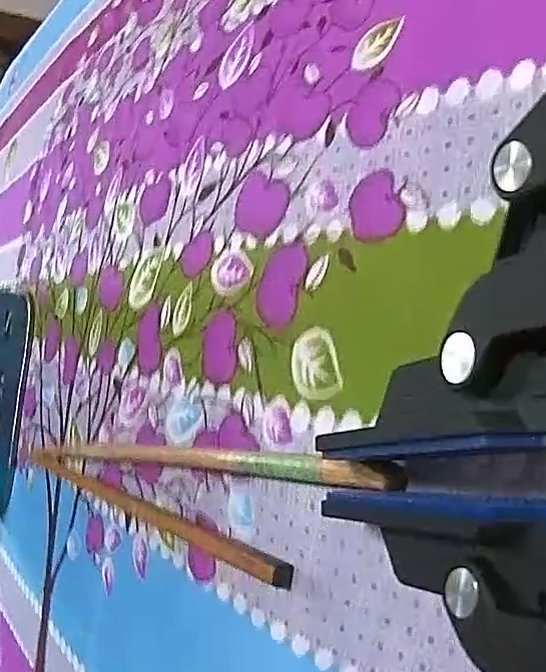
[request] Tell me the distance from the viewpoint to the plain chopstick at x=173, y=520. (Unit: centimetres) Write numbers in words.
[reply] Nineteen centimetres.
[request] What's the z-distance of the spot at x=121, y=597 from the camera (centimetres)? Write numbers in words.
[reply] Twenty-one centimetres.
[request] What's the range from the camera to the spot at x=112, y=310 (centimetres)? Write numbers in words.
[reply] Twenty-six centimetres.
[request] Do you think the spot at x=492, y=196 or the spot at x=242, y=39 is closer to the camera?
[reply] The spot at x=492, y=196.
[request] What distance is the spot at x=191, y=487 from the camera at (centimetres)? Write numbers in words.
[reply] Nineteen centimetres.
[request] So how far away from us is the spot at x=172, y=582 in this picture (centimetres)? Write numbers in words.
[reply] Nineteen centimetres.
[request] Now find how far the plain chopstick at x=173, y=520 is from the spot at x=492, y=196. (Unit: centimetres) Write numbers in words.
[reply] Fourteen centimetres.
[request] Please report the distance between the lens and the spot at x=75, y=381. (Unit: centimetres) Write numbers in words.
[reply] Twenty-nine centimetres.
